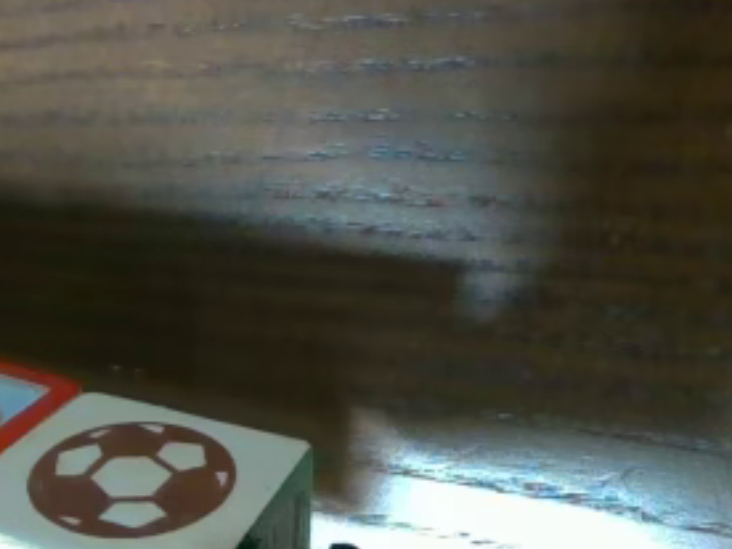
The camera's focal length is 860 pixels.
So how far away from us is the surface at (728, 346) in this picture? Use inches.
3.9 in from the camera.
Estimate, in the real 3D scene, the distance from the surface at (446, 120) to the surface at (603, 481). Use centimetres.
About 4.8 cm, straight-line.
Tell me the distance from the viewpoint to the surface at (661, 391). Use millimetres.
Around 103 mm.
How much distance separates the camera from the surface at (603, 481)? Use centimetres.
10.7 cm or so.
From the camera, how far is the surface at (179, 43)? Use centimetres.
Roughly 11.1 cm.
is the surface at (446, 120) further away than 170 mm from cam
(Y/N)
N
